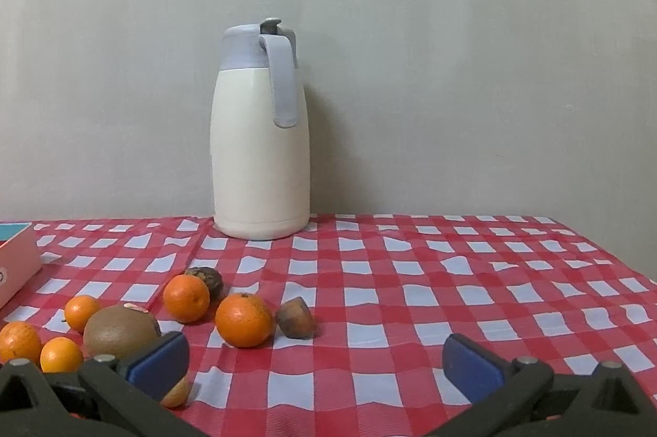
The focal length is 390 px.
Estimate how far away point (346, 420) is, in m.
0.211
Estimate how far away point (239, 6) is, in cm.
49.8
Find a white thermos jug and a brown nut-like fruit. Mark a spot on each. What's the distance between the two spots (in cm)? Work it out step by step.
White thermos jug: at (259, 111), depth ≈ 42.5 cm
Brown nut-like fruit: at (294, 318), depth ≈ 28.4 cm
Difference across the image ≈ 21.0 cm
Depth difference = 42.5 − 28.4 = 14.1 cm
Total distance = √(difference across the image² + depth difference²) = √(21.0² + 14.1²) = 25.3 cm
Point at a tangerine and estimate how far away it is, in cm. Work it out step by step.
Location: (244, 320)
Edge pixels: (229, 295), (257, 345)
Size in the image = √((257 − 229)² + (345 − 295)²) = 57 px
Actual size ≈ 4.2 cm
Distance = focal length × actual size / size in the image = 390 × 4.2 / 57 = 28.7 cm
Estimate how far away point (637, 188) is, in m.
0.593
